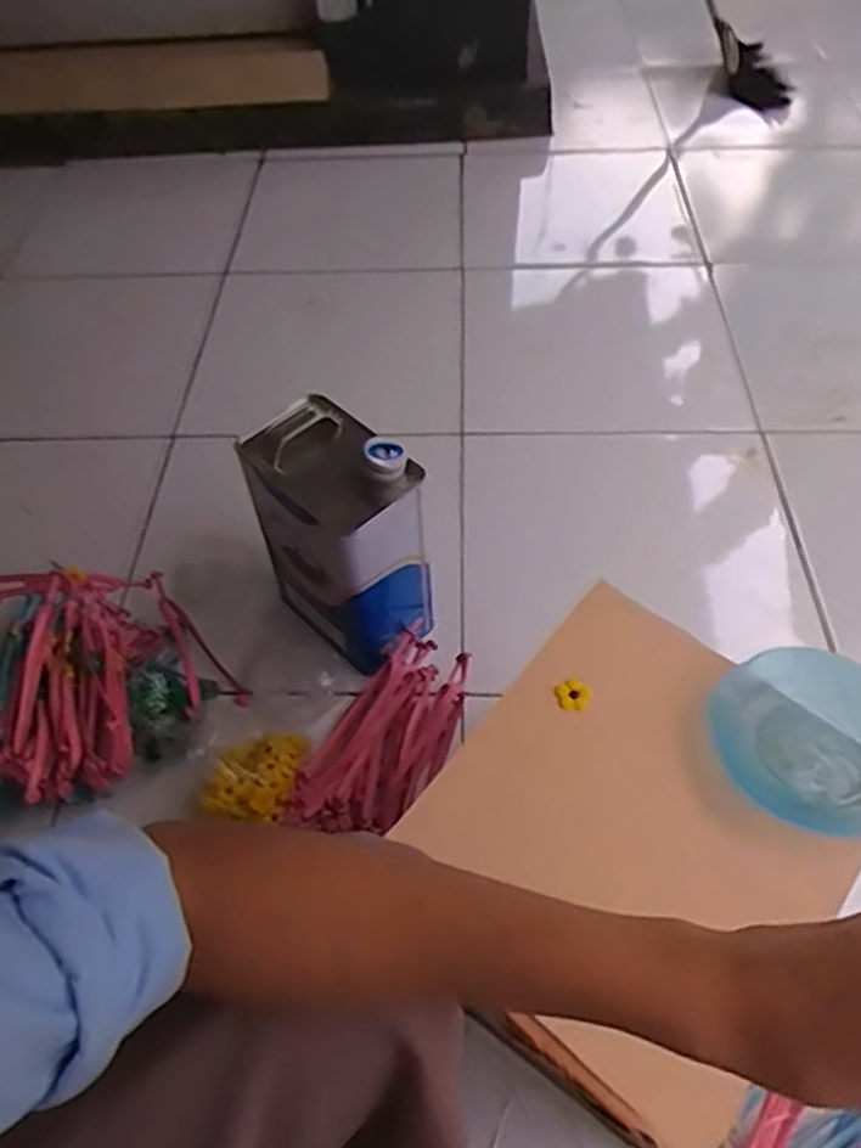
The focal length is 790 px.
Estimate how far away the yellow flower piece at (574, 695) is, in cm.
56.4
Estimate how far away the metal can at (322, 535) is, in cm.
79.5
